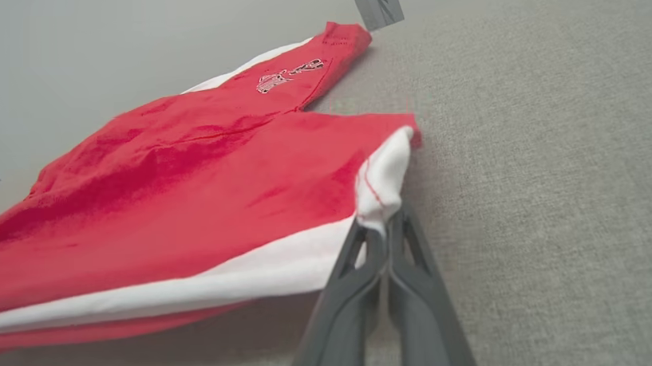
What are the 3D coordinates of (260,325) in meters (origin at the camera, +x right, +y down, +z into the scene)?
(-0.027, 0.060, 0.170)

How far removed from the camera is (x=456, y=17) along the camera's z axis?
1.027 ft

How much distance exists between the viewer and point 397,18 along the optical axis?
0.667 metres

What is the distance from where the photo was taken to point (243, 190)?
0.675 ft

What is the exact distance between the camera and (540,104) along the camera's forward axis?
0.187m

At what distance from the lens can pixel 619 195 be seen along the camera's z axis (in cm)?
13.4

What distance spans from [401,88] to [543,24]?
0.345ft

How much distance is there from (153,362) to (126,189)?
0.372 feet

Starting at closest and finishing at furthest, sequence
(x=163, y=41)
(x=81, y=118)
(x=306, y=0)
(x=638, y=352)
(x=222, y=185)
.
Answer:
(x=638, y=352)
(x=222, y=185)
(x=306, y=0)
(x=163, y=41)
(x=81, y=118)

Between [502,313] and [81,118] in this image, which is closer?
[502,313]

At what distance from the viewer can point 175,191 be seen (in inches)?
9.52

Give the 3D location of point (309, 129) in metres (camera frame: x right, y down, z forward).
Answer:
(-0.009, -0.030, 0.225)

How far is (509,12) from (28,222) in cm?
34.7

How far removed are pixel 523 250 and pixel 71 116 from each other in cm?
96.6

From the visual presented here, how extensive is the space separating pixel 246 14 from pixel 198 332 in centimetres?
62.0

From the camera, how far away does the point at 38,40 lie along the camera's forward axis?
2.520 ft

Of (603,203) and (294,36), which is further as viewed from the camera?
(294,36)

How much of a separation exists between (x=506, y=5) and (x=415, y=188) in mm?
202

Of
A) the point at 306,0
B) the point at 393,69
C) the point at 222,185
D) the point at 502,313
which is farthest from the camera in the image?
the point at 306,0

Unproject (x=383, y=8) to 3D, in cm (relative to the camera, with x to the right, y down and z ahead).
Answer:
(9.7, -29.8, 66.1)

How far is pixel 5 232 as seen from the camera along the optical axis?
0.252 meters

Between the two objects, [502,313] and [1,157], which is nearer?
[502,313]

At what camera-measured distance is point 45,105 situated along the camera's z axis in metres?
0.871
